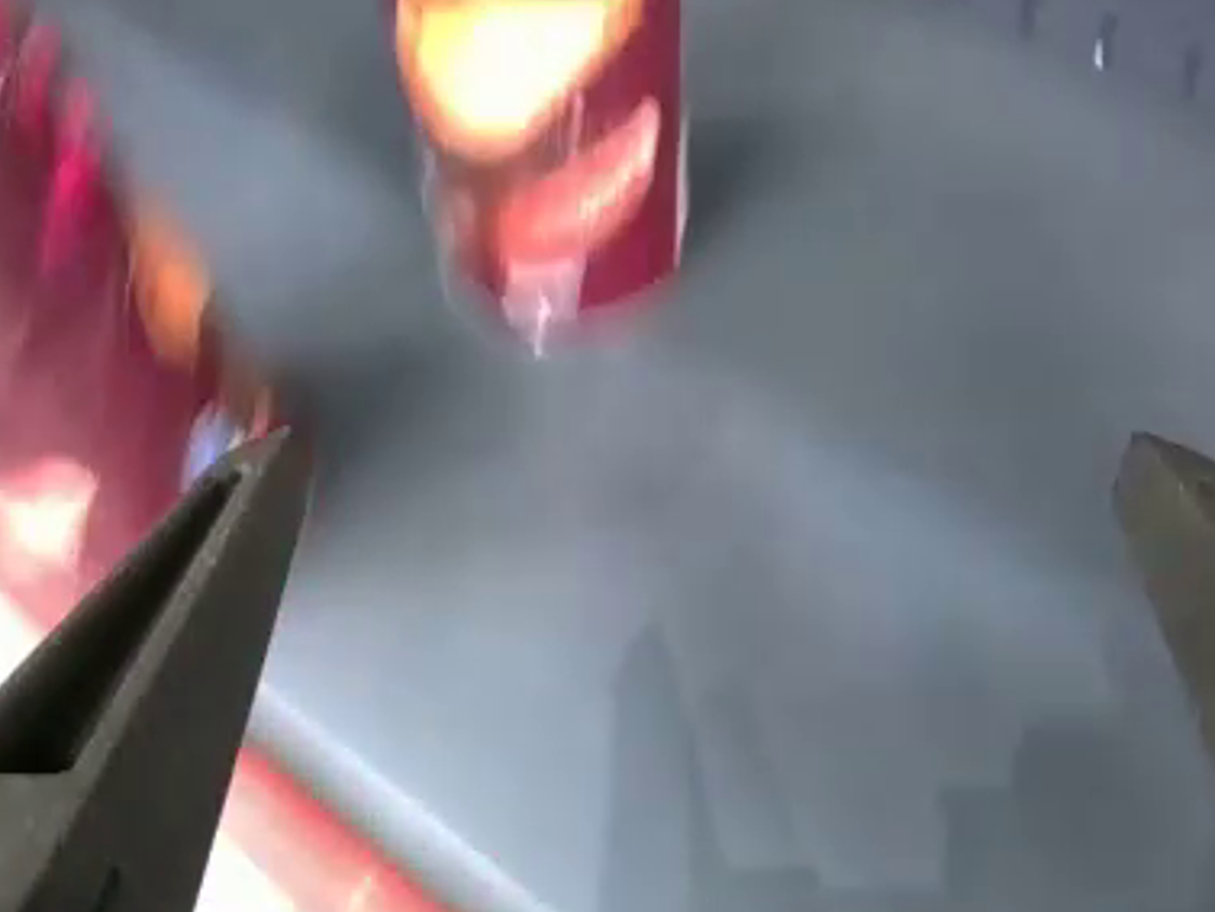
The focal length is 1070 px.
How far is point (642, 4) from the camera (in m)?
0.20
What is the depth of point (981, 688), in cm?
21.8
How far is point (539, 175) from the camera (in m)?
0.23
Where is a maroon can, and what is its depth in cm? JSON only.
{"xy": [533, 1], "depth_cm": 19.3}
